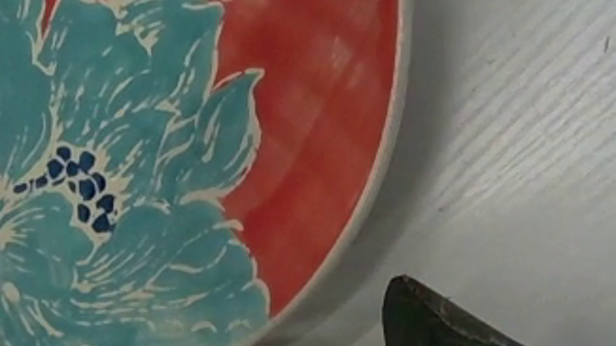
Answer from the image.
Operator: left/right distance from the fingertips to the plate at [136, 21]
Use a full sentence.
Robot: The lateral offset of the plate at [136, 21] from the gripper fingertips is 1.9 centimetres to the left.
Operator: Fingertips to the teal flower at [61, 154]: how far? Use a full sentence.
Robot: The gap between the jaw tips and the teal flower at [61, 154] is about 12.3 centimetres.
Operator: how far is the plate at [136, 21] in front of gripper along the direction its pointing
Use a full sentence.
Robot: In the gripper's forward direction, the gap from the tips to the plate at [136, 21] measures 11.3 centimetres.
